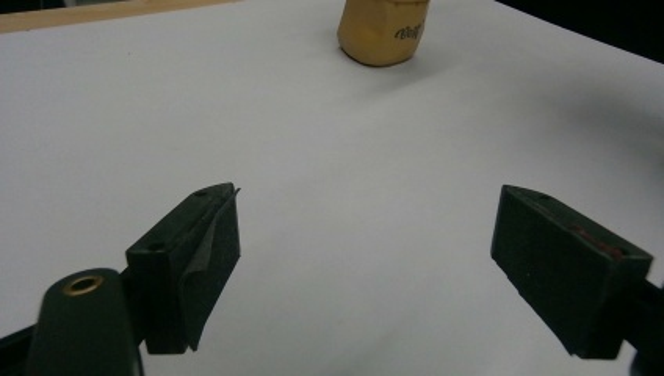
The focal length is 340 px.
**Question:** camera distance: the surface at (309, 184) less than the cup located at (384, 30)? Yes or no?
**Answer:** Yes.

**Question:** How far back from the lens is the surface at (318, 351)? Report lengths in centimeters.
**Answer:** Its depth is about 14.6 centimeters.

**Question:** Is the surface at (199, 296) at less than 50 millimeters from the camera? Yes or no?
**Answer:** No.

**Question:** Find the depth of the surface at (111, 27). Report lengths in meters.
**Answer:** Roughly 0.324 meters from the viewpoint.

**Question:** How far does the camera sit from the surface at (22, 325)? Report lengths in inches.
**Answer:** Looks like 5.2 inches.

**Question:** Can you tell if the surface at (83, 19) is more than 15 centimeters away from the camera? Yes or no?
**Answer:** Yes.

